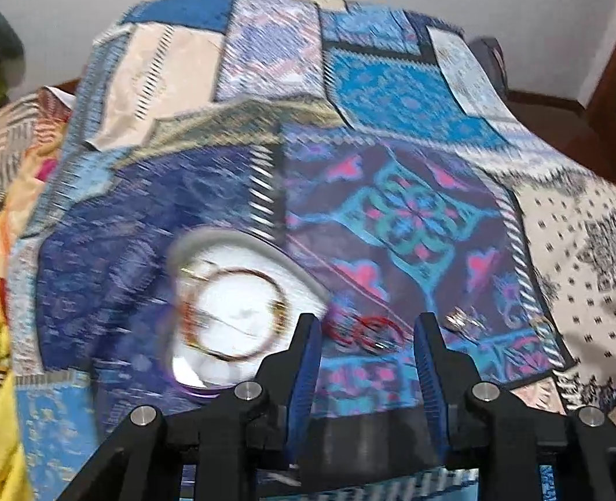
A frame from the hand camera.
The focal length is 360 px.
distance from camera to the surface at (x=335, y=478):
15.8cm.
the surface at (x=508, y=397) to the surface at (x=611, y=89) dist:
221.9cm.
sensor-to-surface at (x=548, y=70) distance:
144.6cm.
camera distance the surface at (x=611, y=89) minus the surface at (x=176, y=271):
108.5cm.
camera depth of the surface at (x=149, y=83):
45.4cm.
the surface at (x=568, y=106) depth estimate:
161.8cm.
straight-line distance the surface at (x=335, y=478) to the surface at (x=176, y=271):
14.4cm.
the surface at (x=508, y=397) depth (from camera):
6.9cm.
